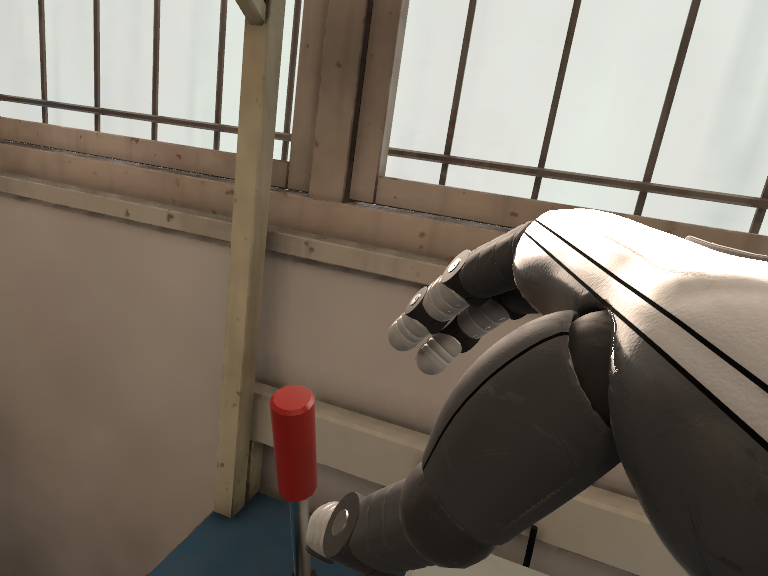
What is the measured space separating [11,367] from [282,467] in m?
0.816

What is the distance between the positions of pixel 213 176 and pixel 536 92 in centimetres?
97.8

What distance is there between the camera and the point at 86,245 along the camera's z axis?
713 millimetres

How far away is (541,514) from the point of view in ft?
0.286

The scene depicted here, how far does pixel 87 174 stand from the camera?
28.27 inches

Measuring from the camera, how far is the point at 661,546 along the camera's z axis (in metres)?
0.484

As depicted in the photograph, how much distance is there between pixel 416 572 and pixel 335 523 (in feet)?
1.098

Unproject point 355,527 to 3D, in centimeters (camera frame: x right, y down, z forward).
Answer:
(-0.7, 5.9, 11.7)

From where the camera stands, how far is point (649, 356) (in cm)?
6.6

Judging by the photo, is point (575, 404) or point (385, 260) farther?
point (385, 260)

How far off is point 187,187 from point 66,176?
22.9cm

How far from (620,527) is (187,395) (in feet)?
1.928

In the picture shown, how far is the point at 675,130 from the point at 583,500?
1078 mm

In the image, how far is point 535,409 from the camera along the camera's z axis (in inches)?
3.15

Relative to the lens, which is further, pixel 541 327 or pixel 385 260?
pixel 385 260

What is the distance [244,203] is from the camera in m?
0.528

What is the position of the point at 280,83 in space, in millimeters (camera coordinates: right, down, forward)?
(-333, -658, 1520)

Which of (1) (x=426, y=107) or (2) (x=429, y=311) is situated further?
(1) (x=426, y=107)

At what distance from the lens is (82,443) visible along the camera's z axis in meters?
0.803

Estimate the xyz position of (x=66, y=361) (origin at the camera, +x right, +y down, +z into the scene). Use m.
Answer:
(-0.522, 0.121, 0.776)

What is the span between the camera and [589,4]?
120.9cm

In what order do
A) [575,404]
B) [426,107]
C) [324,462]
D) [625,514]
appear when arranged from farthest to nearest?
[426,107], [324,462], [625,514], [575,404]

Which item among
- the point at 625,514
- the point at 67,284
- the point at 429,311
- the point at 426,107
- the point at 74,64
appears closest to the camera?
the point at 429,311
